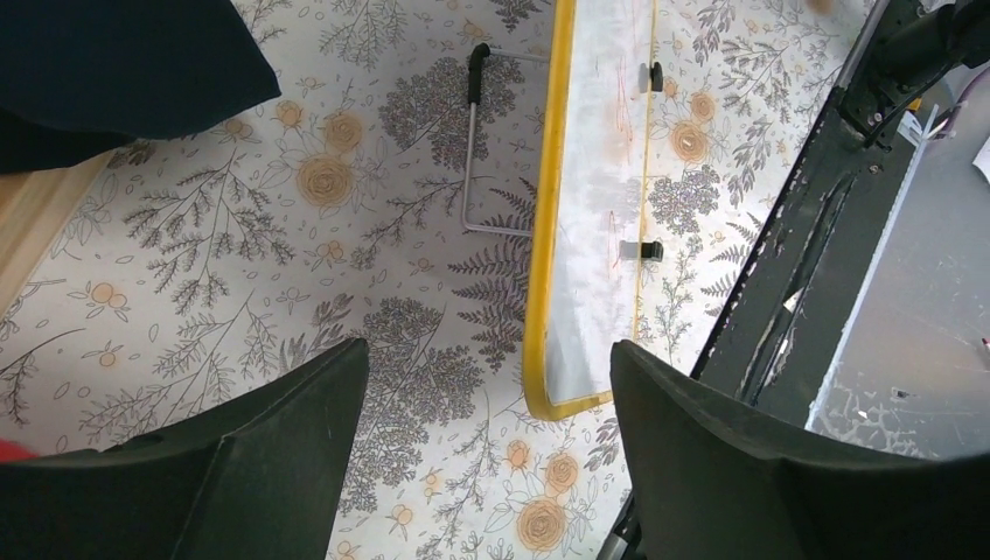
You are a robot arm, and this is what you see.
* **the floral cloth at pixel <263, 239> lateral side vs the fingertips:** left
* **remaining gripper advance to the floral cloth at pixel <263, 239> (meters):** 0.166
